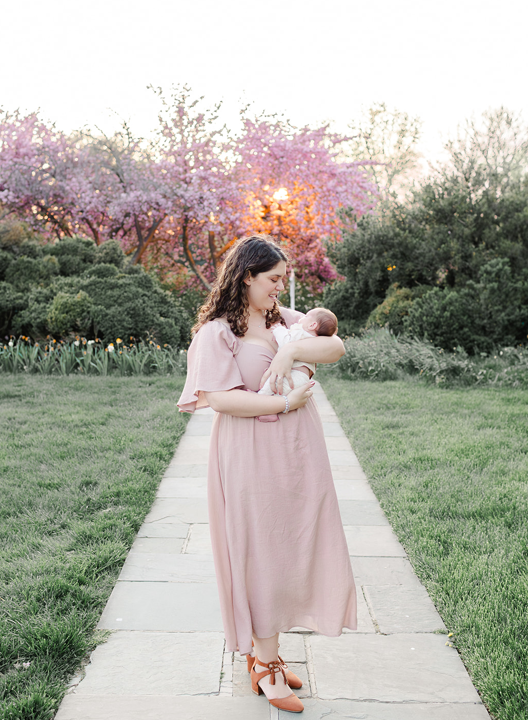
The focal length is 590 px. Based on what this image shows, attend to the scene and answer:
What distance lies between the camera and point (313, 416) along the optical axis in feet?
6.72

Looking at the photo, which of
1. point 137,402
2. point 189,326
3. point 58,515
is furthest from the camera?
point 189,326

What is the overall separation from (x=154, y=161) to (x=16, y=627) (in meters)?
12.8

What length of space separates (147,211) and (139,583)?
11079mm

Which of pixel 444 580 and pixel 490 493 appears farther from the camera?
pixel 490 493

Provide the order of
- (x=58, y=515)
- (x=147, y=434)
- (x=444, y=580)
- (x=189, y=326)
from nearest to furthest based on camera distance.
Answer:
(x=444, y=580) → (x=58, y=515) → (x=147, y=434) → (x=189, y=326)

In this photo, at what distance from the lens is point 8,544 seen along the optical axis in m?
3.13

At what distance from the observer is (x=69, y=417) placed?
581 cm

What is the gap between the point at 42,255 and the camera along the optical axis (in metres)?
10.3

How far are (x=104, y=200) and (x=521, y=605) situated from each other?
39.4 ft

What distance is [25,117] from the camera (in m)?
12.9

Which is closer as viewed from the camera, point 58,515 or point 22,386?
point 58,515

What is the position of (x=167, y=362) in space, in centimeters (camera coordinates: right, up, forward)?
(-138, -4, 847)

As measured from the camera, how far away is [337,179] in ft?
49.3

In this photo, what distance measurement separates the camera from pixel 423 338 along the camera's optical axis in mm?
9138

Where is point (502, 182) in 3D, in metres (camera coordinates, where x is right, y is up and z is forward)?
(3.88, 2.90, 9.73)

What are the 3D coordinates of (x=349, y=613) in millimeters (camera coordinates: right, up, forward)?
(303, -900, 2086)

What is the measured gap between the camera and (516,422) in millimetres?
5657

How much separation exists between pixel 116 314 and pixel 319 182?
8051mm

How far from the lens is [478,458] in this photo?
4.56 metres

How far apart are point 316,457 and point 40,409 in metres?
4.85

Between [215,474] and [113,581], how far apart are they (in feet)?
3.96
